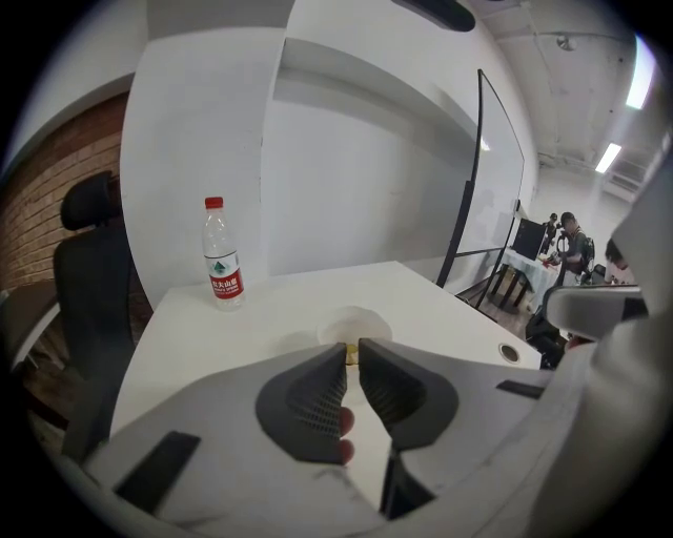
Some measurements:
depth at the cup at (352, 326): 23.3cm
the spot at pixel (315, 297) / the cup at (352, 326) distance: 17.0cm
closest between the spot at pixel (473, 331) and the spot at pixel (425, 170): the spot at pixel (473, 331)
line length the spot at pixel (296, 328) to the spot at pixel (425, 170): 97.0cm
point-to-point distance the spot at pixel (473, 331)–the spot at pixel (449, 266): 39.0cm
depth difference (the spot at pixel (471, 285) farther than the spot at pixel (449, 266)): 141.8cm
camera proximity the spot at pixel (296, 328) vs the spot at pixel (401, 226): the spot at pixel (296, 328)
